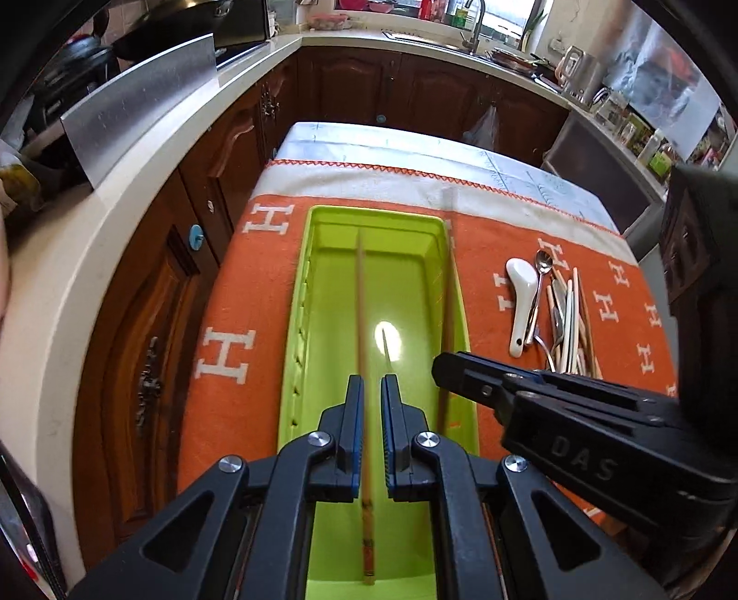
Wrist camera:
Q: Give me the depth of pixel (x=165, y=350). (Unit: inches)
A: Its depth is about 11.0 in.
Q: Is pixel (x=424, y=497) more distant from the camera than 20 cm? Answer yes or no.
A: no
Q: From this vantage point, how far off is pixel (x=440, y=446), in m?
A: Around 0.075 m.
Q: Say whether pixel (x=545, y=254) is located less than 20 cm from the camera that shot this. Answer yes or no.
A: no
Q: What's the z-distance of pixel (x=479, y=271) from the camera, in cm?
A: Its depth is about 27.5 cm.
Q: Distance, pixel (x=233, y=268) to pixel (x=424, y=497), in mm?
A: Approximately 240 mm.
